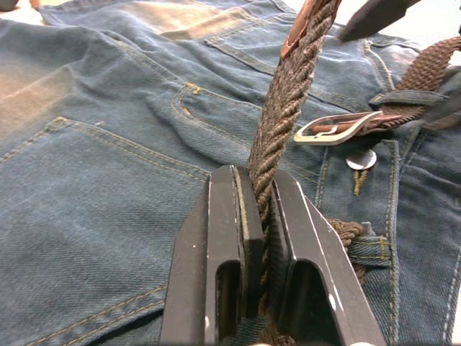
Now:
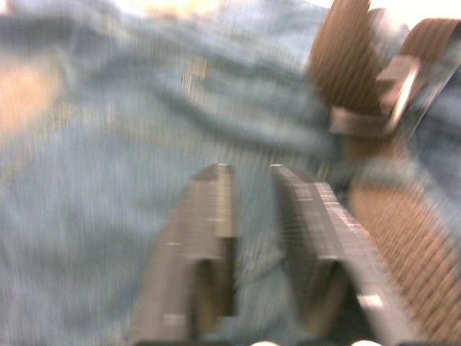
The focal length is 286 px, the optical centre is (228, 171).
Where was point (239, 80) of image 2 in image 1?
[234, 103]
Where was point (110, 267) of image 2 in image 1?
[59, 274]
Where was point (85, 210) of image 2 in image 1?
[54, 216]
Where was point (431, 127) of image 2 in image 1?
[432, 165]
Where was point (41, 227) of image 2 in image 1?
[11, 228]
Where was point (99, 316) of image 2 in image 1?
[33, 323]
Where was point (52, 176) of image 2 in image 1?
[37, 181]
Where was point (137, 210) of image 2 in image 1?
[101, 222]
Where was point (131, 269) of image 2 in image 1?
[77, 280]
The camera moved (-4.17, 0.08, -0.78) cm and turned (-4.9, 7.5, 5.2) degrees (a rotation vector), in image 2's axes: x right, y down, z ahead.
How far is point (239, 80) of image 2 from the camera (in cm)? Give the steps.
Match in image 1: (234, 103)
Lens distortion: small
With the camera's turn undone = (234, 103) rotated by (4.9, -7.5, -5.2) degrees = (189, 77)
Disparity in x = 189 - 239 = -50 px
Pixels from centre = 189 - 228 = -39 px
Depth = (focal length * move right - pixels from centre * move ahead) / disparity = (286 * (-4.17) - (-39) * (-0.78)) / (-50) = (-1192.62 - 30.42) / (-50) = -1223.04 / (-50) = 24.5 cm
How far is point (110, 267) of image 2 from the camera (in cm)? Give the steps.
Match in image 1: (59, 274)
Lens distortion: small
With the camera's turn undone = (59, 274) rotated by (4.9, -7.5, -5.2) degrees = (20, 272)
Disparity in x = 20 - 110 = -90 px
Pixels from centre = 20 - 228 = -208 px
Depth = (focal length * move right - pixels from centre * move ahead) / disparity = (286 * (-4.17) - (-208) * (-0.78)) / (-90) = (-1192.62 - 162.24) / (-90) = -1354.86 / (-90) = 15.1 cm
